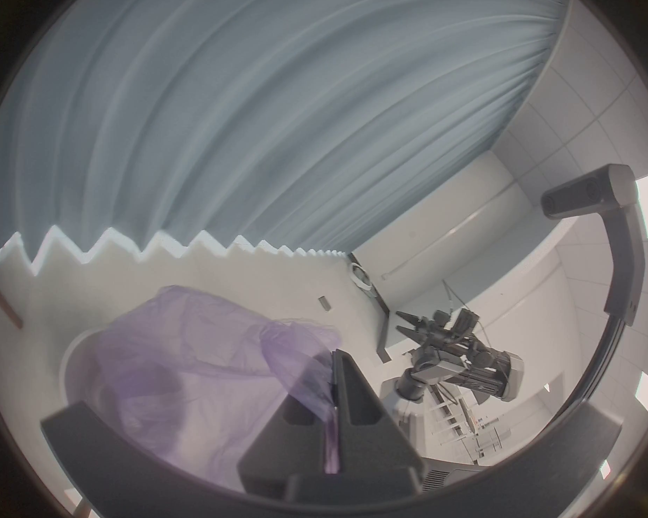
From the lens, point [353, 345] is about one hundred twenty-five centimetres away.
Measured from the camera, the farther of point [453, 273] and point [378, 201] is point [453, 273].
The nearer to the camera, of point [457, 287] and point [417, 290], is point [457, 287].
